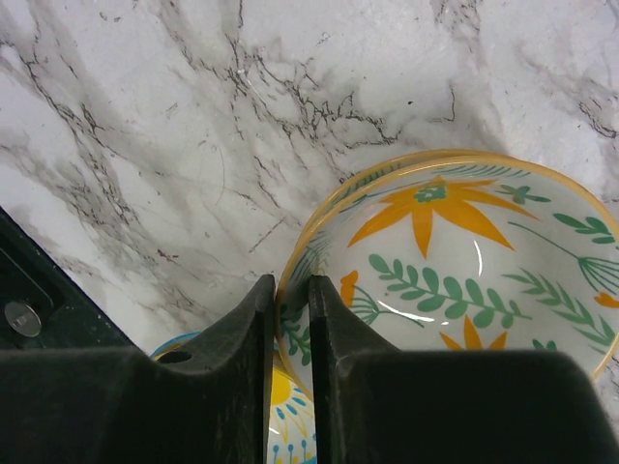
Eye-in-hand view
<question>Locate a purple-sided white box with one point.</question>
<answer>not in the image</answer>
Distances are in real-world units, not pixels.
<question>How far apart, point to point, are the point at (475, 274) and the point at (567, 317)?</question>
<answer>about 3.8 cm</answer>
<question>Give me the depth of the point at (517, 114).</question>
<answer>about 16.5 cm</answer>
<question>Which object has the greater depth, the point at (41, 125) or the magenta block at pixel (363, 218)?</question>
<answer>not in view</answer>
